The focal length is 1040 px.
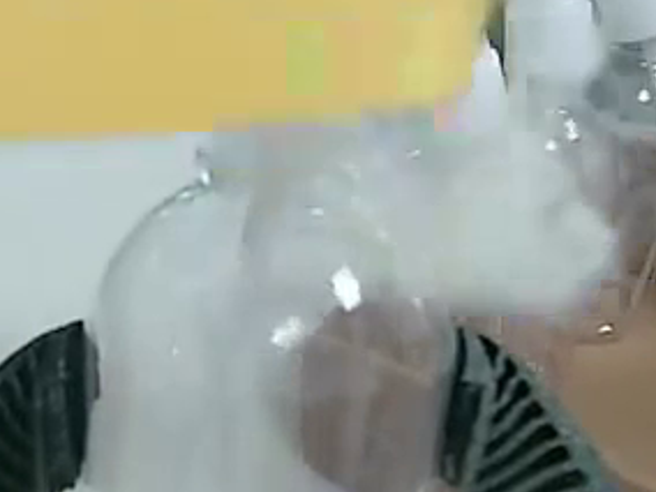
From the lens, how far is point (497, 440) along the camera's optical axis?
4.34 inches

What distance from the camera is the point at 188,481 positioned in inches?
5.23

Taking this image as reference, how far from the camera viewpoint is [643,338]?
0.389m

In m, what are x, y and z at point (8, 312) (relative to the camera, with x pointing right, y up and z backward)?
(-0.121, -0.025, -0.387)

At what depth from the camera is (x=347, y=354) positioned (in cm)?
13.1

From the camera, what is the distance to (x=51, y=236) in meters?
0.436

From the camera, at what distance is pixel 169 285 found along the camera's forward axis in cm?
12.9

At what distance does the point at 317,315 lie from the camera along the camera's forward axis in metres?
0.129

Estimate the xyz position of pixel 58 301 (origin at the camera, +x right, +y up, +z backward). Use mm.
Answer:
(-104, -21, -395)

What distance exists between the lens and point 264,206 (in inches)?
5.08

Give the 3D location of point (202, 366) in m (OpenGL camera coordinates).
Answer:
(-0.016, -0.015, -0.130)

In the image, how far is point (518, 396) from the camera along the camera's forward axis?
0.119 meters
